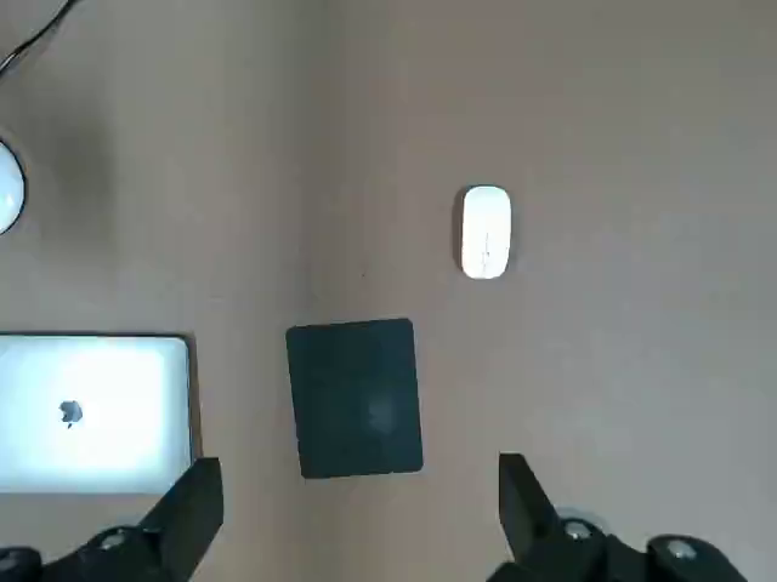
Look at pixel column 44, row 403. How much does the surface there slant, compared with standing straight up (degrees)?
90 deg
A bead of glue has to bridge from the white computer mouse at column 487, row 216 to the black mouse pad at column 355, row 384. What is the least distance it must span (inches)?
4 inches
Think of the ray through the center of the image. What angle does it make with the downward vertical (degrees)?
6 deg
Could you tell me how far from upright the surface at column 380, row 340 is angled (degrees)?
90 deg
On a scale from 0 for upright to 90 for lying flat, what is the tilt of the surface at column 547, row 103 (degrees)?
90 deg
